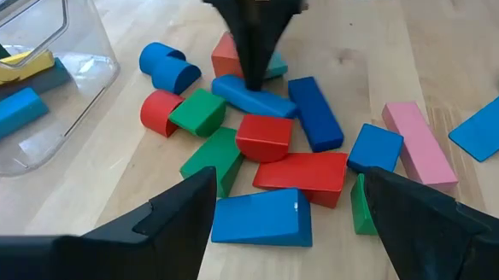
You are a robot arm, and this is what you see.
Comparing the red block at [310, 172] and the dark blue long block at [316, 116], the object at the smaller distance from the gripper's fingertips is the red block.
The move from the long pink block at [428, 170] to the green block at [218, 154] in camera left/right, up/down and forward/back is 5.7 inches to the left, 0.4 inches up and 0.6 inches forward.
